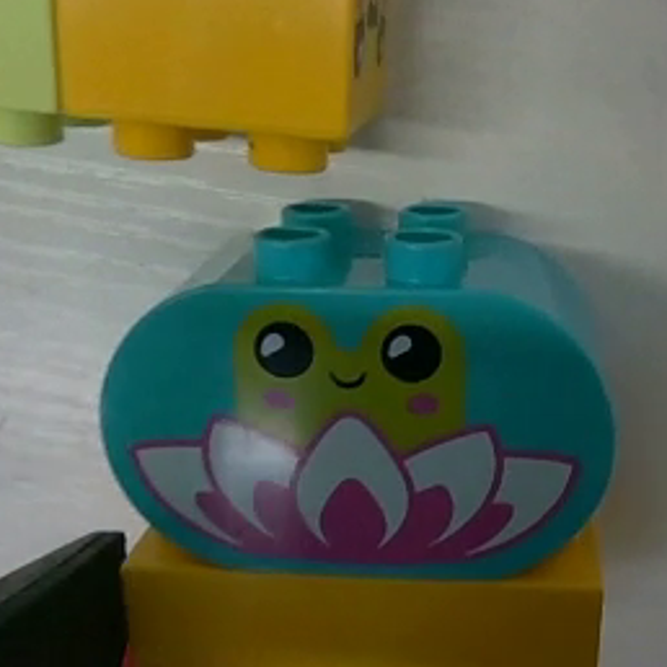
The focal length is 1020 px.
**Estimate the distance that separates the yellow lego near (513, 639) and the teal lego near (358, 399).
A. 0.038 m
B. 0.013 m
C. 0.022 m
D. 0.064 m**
A

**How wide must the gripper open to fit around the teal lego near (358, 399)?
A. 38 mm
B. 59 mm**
B

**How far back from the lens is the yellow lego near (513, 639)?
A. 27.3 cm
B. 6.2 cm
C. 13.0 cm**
C

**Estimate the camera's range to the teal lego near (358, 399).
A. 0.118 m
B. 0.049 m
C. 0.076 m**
A

